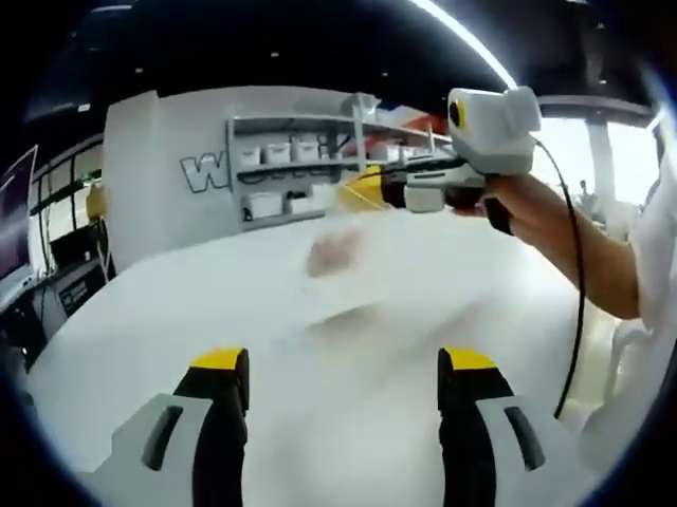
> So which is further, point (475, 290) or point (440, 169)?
point (475, 290)
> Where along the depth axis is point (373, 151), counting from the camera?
3.28 meters
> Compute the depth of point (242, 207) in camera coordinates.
2.43 meters
